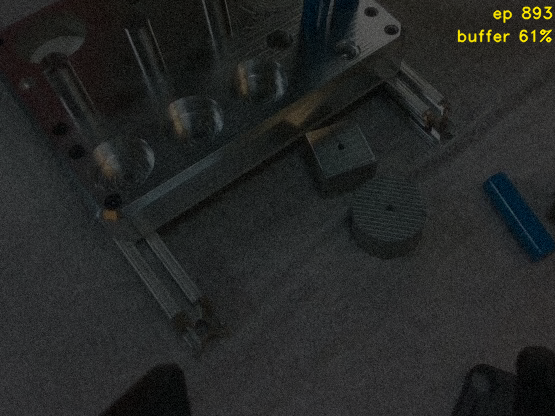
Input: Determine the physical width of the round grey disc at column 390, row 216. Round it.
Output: 5 centimeters.
